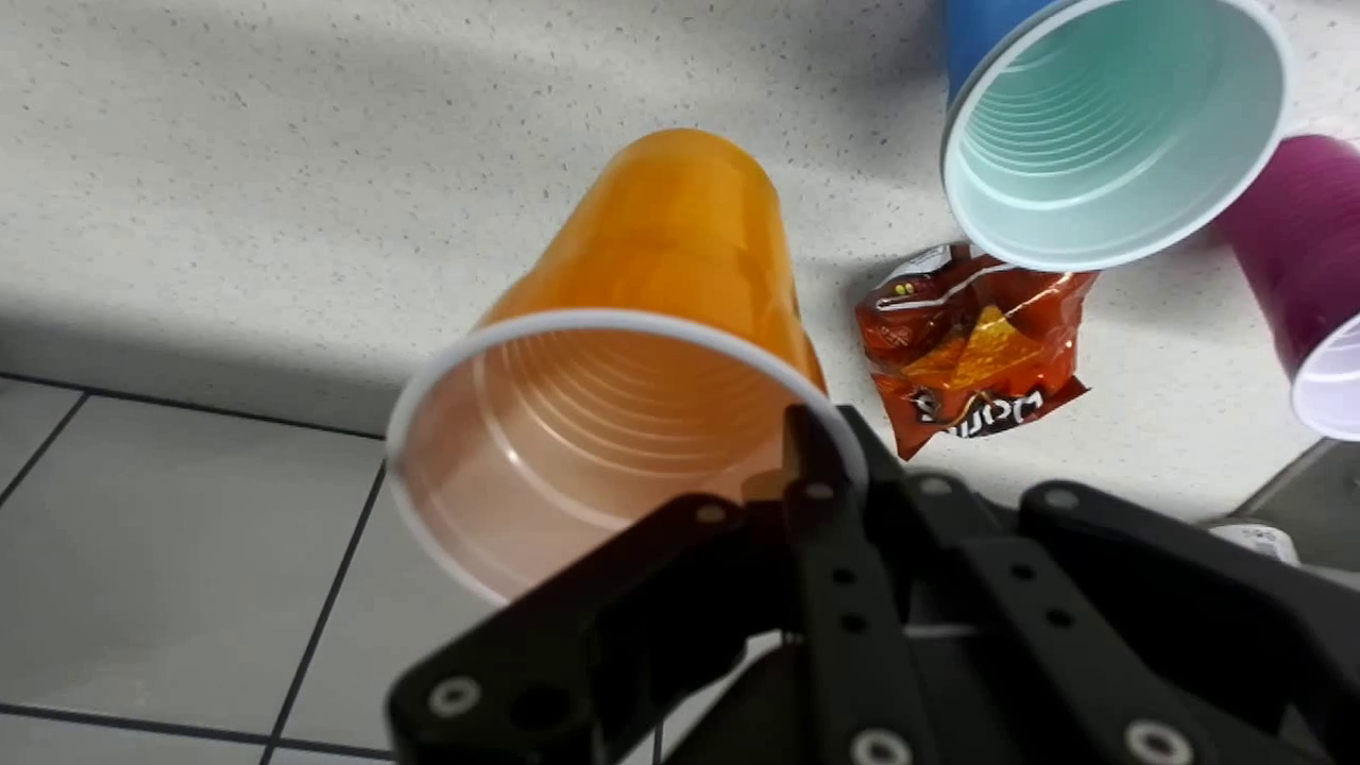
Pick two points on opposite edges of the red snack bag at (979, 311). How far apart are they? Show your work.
Real size: about 10.0 cm
Opposite edges: (959, 242), (1013, 425)
Size in the image = sqrt((1013 - 959)^2 + (425 - 242)^2) = 191 px
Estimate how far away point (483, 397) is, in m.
0.164
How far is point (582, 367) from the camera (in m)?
0.196
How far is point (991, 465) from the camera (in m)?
0.514
